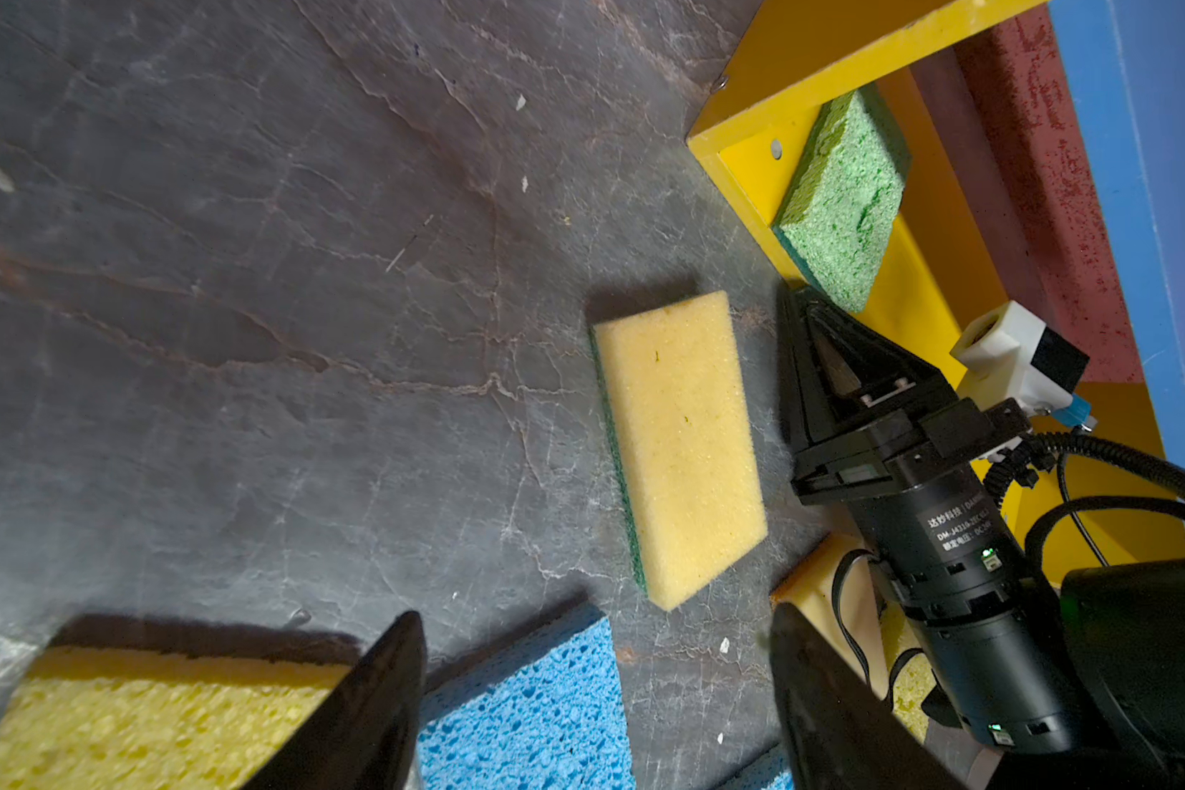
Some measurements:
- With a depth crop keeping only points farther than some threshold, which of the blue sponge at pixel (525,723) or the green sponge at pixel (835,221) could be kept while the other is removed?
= the green sponge
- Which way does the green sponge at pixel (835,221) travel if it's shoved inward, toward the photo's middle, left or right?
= left
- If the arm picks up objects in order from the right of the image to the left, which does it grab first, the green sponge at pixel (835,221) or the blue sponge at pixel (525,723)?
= the green sponge
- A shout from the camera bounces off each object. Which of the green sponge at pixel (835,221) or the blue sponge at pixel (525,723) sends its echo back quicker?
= the blue sponge
